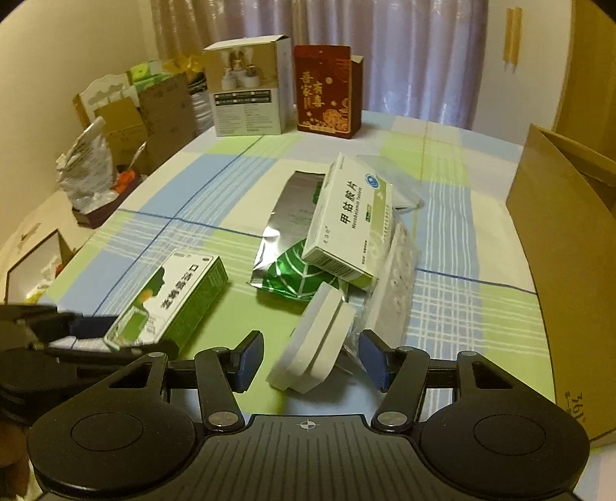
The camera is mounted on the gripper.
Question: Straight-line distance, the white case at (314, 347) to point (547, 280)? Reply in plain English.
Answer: I'd say 24.6 cm.

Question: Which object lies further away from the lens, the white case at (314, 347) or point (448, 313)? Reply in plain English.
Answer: point (448, 313)

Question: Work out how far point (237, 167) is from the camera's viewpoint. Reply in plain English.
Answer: 41.5 cm.

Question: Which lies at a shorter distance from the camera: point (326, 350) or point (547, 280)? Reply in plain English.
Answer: It looks like point (326, 350) is nearer.

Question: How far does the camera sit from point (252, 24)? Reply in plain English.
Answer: About 104.9 cm.

